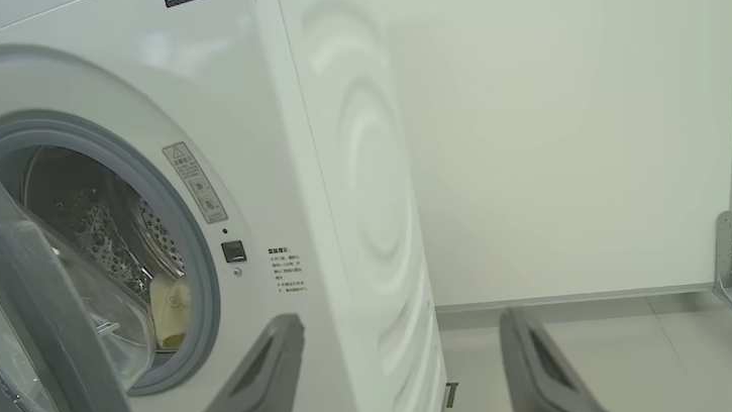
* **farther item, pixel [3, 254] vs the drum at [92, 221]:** drum at [92, 221]
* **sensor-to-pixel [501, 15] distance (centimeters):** 97.1
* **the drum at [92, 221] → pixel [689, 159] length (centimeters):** 106.9
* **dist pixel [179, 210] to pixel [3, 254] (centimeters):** 20.1
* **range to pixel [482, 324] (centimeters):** 116.9
